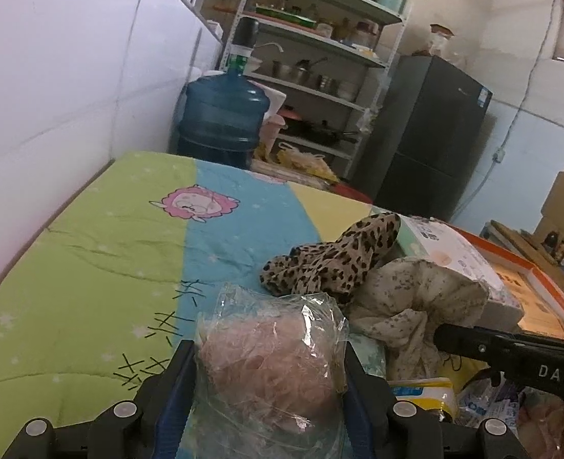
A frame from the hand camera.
more remote of the point at x=192, y=397 and the point at x=342, y=190	point at x=342, y=190
measured depth of the point at x=93, y=99 (centimeters)	27.6
distance camera to the point at x=300, y=378 (centimeters)	8.5
depth of the point at x=57, y=421 (centimeters)	9.3
